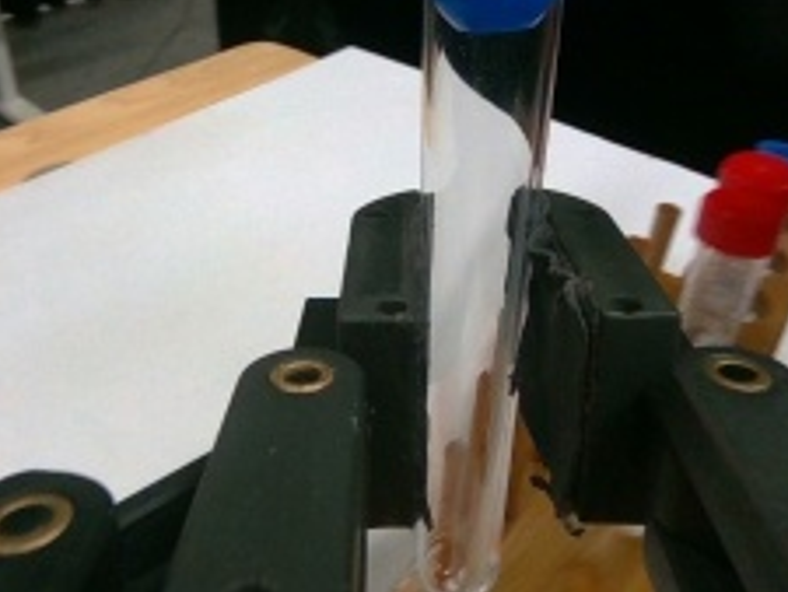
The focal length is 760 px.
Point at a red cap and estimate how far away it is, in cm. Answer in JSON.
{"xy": [740, 222], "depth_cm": 19.1}
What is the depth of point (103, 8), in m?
2.280
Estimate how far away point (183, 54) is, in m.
2.045
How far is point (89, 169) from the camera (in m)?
0.429
